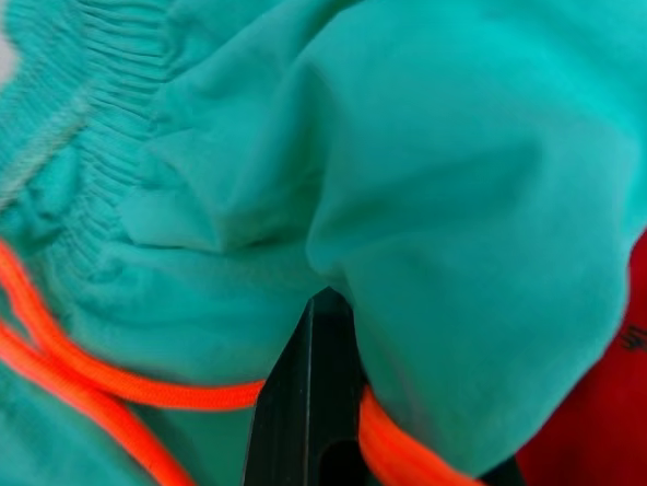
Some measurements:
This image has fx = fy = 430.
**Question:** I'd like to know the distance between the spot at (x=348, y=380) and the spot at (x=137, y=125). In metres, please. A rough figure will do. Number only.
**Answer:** 0.09

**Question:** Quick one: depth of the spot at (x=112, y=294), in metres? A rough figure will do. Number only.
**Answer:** 0.11

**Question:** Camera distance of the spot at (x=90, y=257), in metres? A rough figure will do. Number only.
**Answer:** 0.11

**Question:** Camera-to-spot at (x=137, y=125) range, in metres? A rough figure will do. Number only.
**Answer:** 0.11

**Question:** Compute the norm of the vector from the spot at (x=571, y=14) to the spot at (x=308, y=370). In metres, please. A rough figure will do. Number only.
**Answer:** 0.07

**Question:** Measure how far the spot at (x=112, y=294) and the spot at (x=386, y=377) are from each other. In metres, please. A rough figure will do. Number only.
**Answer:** 0.08

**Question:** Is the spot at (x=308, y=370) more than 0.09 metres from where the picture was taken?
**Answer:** No.

